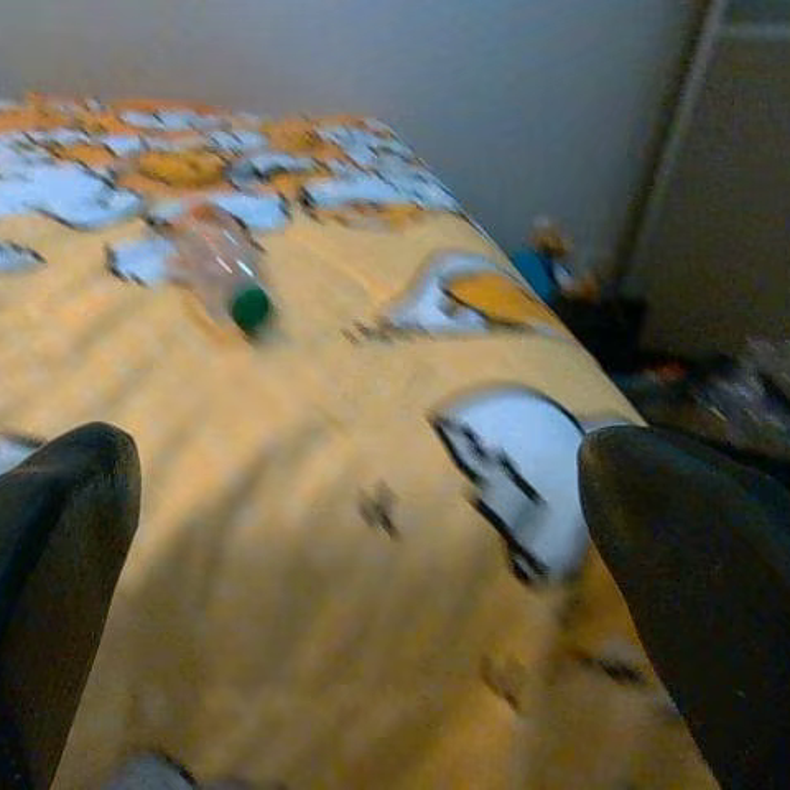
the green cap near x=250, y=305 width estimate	0.03 metres.
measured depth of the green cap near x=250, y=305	0.43 metres.
